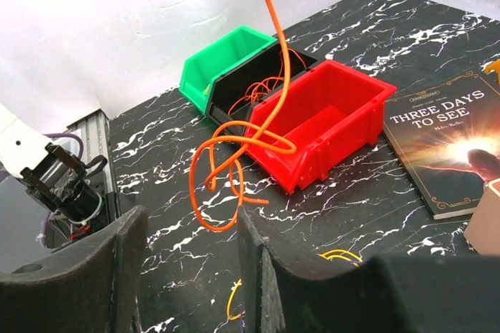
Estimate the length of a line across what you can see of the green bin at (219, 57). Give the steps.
Real size ≈ 18.4 cm
Opposite edges: (185, 97), (252, 29)
Size in pixels = √((252 - 185)² + (97 - 29)²) = 95 px
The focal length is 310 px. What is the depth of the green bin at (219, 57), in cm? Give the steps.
Distance from the camera = focal length × real size / size in pixels = 310 × 18.4 / 95 = 60.0 cm
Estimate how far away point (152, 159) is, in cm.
58.7
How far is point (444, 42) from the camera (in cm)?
51.9
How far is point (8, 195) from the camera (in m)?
0.686
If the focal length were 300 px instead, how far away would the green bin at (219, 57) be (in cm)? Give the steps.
Distance from the camera = focal length × real size / size in pixels = 300 × 18.4 / 95 = 58.1 cm
